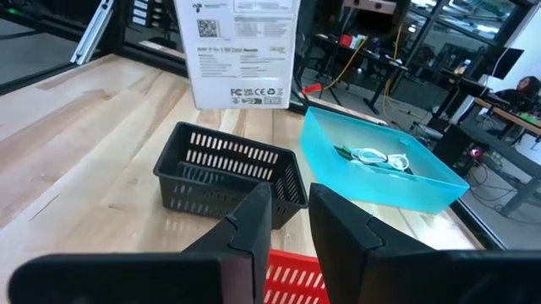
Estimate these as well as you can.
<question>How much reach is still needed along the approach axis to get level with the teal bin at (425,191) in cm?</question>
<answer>28.8 centimeters</answer>
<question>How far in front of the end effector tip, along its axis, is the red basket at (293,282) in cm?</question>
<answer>7.5 centimeters</answer>
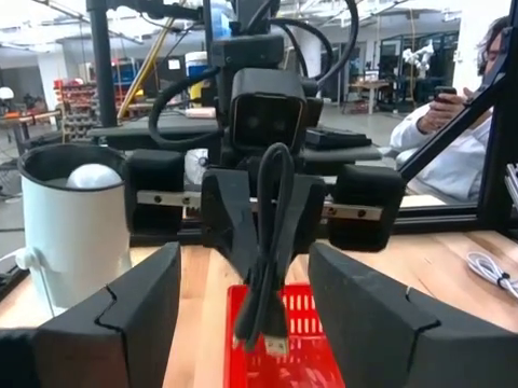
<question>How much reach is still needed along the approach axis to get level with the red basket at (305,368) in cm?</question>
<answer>14.3 centimeters</answer>
